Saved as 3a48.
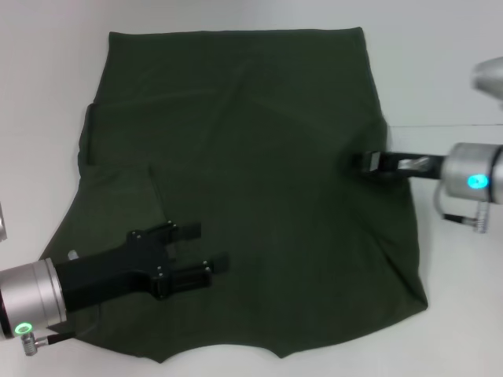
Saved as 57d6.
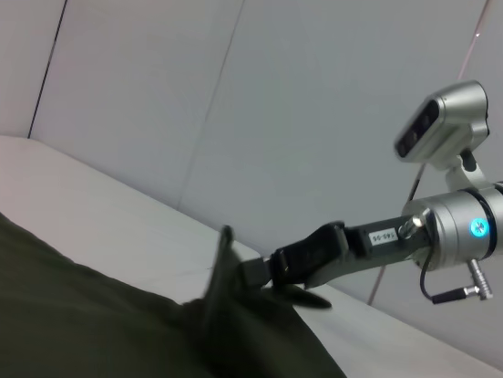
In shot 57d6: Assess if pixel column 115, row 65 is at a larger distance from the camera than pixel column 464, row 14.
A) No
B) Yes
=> B
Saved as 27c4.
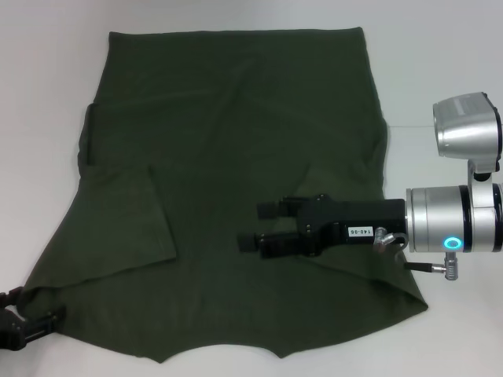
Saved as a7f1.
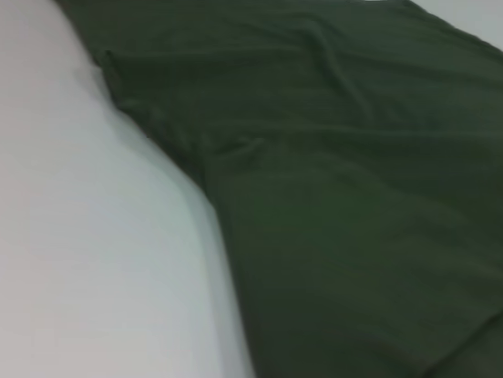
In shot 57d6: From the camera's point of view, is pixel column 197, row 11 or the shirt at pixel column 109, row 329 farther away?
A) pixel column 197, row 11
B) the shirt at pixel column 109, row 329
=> A
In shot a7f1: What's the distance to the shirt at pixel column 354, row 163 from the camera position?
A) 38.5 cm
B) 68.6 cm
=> A
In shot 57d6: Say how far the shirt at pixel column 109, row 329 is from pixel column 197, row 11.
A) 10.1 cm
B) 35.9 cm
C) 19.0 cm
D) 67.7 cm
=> D
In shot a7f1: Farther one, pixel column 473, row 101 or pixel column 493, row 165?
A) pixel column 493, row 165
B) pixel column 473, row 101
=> B
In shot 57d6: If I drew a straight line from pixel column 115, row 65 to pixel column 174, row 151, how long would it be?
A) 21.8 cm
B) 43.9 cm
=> A
